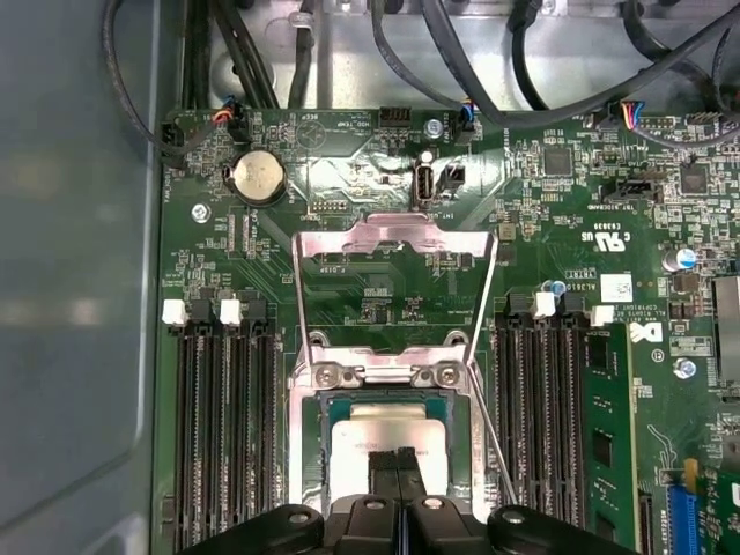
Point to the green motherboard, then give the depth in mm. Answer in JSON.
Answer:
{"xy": [382, 305], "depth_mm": 183}

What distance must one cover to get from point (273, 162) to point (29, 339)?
0.103 meters

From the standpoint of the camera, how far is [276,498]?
174mm

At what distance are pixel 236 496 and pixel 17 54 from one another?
0.154 m

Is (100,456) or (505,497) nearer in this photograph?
(100,456)

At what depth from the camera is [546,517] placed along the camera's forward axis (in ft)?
0.334

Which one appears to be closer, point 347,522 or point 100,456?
point 347,522

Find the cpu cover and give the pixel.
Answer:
[393,242]

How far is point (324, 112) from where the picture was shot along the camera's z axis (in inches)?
7.47

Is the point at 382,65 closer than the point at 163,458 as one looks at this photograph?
No

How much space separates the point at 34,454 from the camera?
0.115 metres

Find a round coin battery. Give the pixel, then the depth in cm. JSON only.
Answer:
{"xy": [257, 176], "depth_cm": 18.1}

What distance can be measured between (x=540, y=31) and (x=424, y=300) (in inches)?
5.42

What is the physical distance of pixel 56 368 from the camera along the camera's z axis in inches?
4.86

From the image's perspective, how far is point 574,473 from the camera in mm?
176

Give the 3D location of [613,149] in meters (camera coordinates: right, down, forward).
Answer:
(0.103, -0.056, 0.191)

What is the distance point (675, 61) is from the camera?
7.03 inches

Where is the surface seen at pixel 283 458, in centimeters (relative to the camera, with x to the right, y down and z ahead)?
(-3.2, 6.8, 17.6)

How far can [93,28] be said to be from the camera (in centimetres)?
14.1

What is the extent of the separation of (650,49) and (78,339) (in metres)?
0.233
